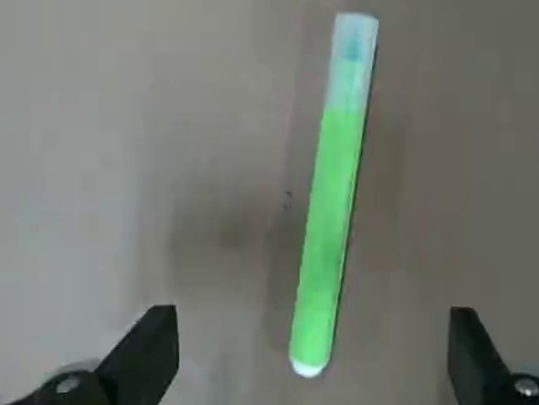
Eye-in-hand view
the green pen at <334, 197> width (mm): 16
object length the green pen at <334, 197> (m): 0.13
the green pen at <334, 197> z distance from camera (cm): 17
